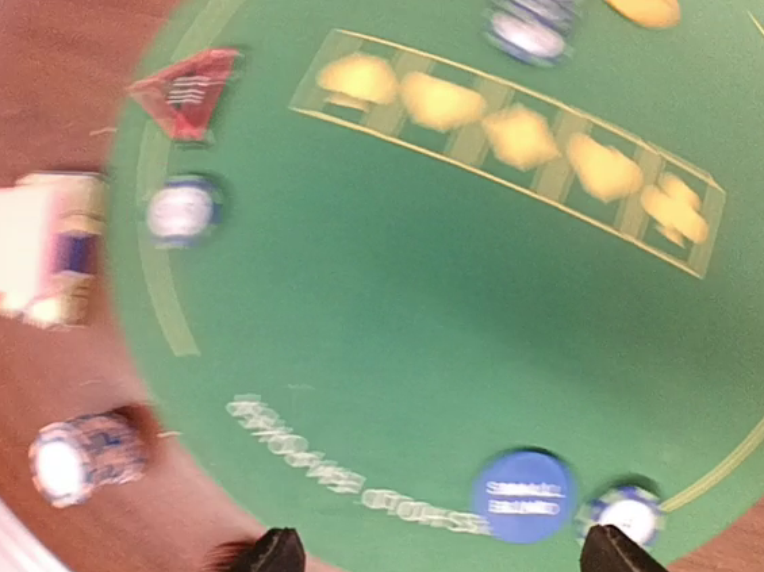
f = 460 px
If the wrist camera were remounted upside down, on which side of the blue-striped chip @ (628, 509) would the gripper show up in its photos, left or right?
Options: left | right
Answer: right
Would nudging the blue-striped chip @ (628, 509) a little to the right in the camera's view make the gap between the blue-striped chip @ (628, 509) and the gripper smaller or larger?
Options: smaller | larger
Answer: larger
Pushing the blue disc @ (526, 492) from its left side in the image, would it travel toward the middle or the edge of the photo?
Options: the middle | the edge
Answer: the edge
